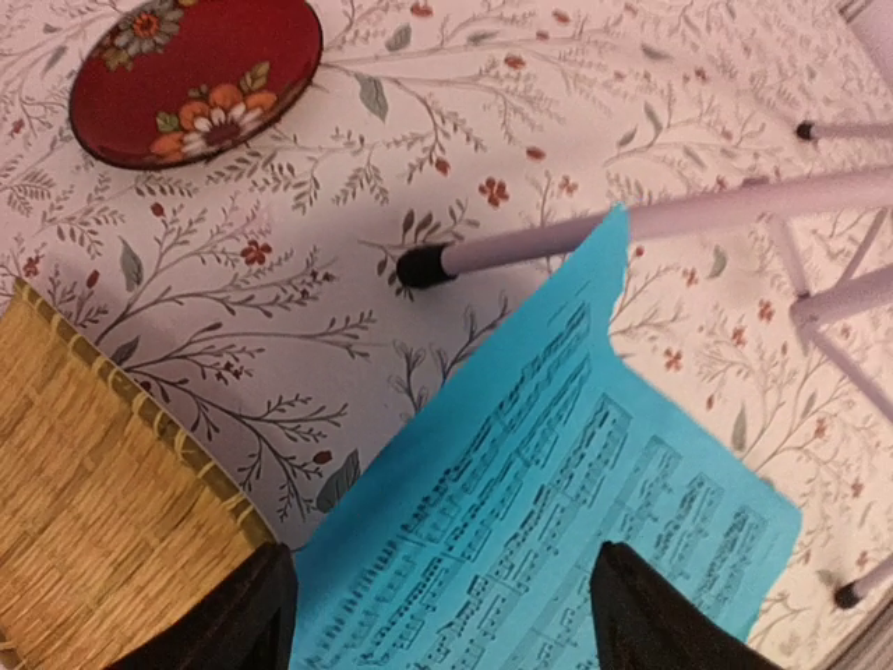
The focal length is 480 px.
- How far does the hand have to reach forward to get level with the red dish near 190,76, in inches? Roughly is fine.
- roughly 8 inches
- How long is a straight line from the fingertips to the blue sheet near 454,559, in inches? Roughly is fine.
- roughly 5 inches
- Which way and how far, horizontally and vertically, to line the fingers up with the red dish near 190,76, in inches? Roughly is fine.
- 6 inches left, then 5 inches up
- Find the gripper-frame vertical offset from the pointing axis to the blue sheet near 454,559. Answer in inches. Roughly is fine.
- 4 inches down
